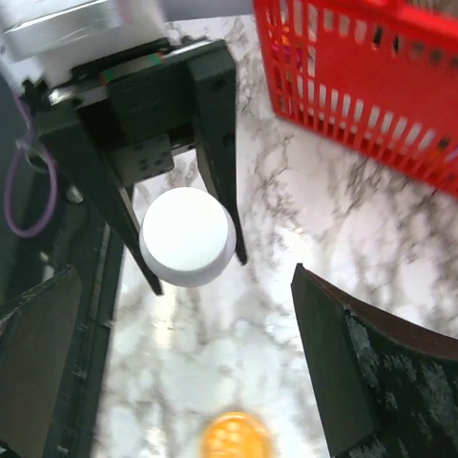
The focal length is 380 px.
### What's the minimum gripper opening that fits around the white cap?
4.5 centimetres

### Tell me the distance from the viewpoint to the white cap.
16.8 centimetres

